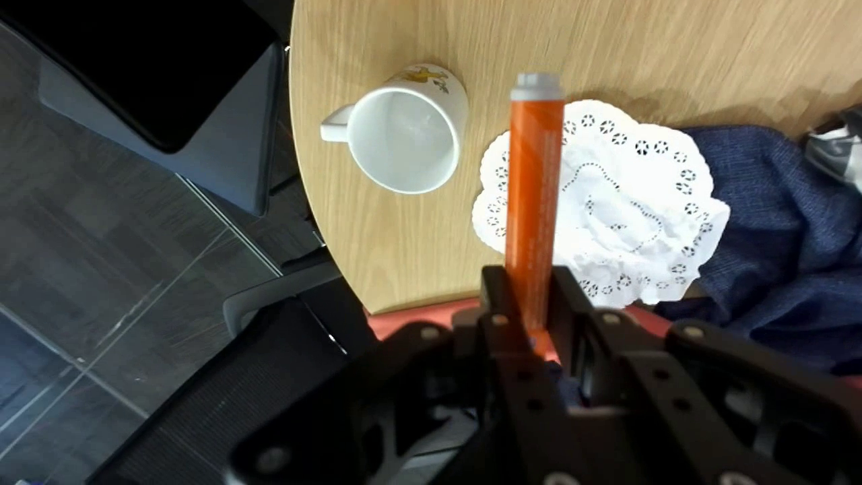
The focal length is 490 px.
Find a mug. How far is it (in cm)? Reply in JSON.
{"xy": [399, 128], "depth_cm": 45.2}
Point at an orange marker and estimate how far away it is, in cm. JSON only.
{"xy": [537, 93], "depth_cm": 13.9}
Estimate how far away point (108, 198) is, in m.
2.06
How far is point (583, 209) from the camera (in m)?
0.47
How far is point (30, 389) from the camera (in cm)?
357.0
